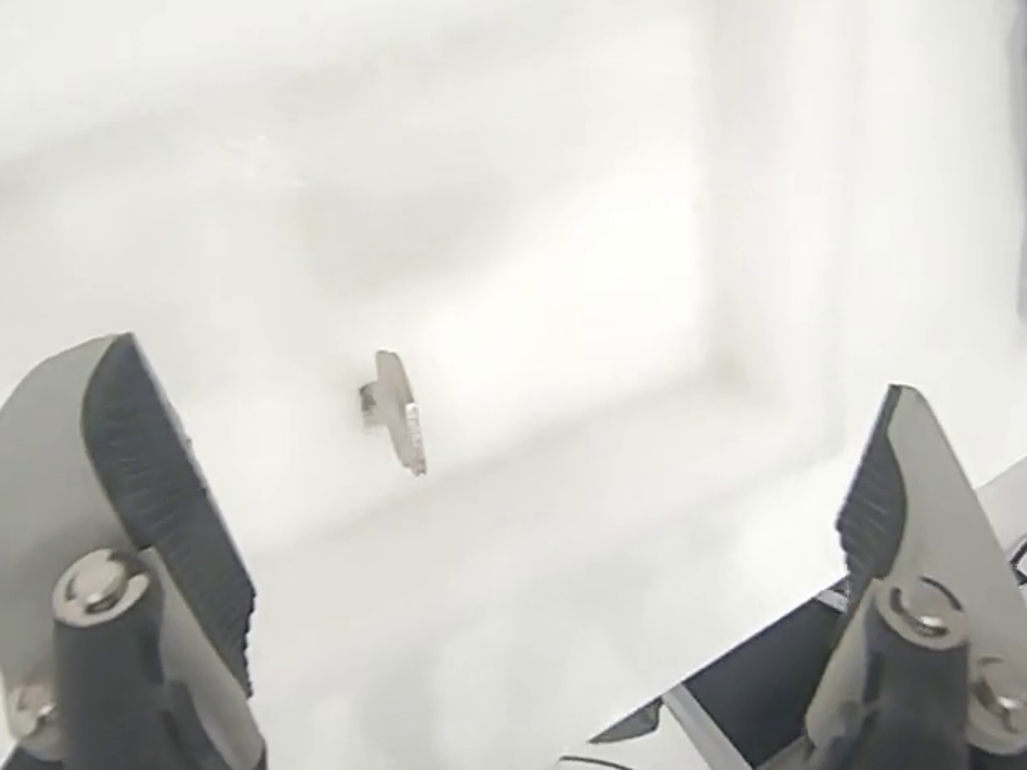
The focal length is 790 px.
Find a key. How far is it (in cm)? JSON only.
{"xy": [394, 417], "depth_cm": 19.7}
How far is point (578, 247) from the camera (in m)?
0.207
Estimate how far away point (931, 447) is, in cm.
10.9
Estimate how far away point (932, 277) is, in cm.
28.7
